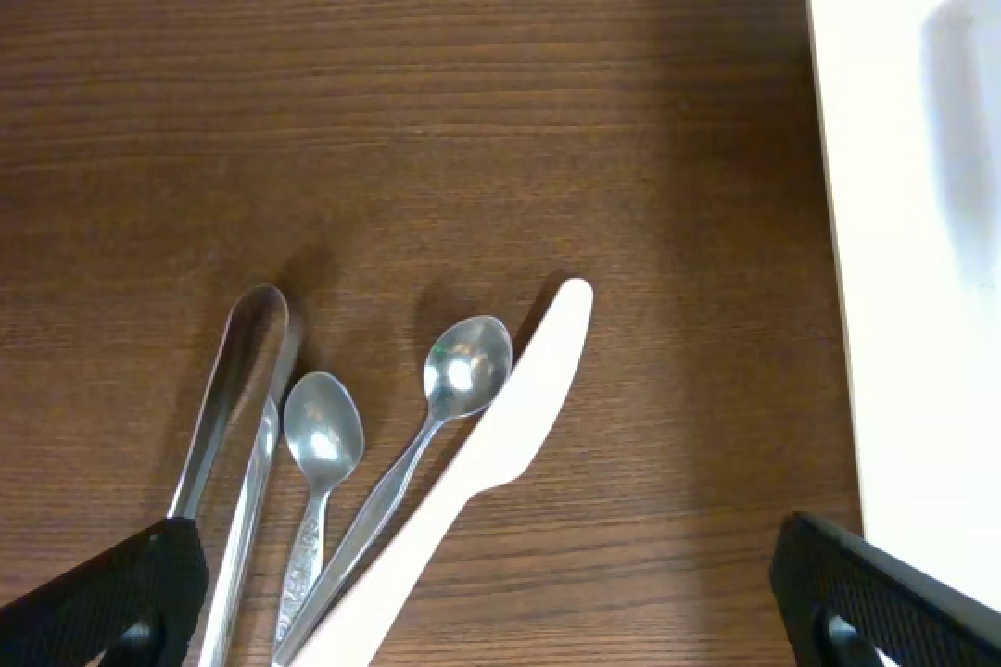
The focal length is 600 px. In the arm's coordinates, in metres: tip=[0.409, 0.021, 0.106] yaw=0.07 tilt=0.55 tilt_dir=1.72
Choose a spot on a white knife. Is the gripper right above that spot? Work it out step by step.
White knife: at (510, 417)
Spot straight below the gripper: (504, 464)
Offset right in the picture: about 0.002 m
Offset up in the picture: about 0.016 m
Picture right, in the arm's axes = (cos(yaw), sin(yaw)) = (cos(0.07), sin(0.07)) = (0.998, 0.070)
Picture up, in the arm's axes = (-sin(yaw), cos(yaw)) = (-0.070, 0.998)
Move = offset right * picture right + offset up * picture up = 0.002 * (0.998, 0.070) + 0.016 * (-0.070, 0.998) = (0.001, 0.016) m
Target = tip + move = (0.409, 0.021) + (0.001, 0.016) = (0.410, 0.037) m
Length of the move = sqrt(0.001^2 + 0.016^2) = 0.016 m
Lined up (within 0.02 m)? 0.016 < 0.02, so yes
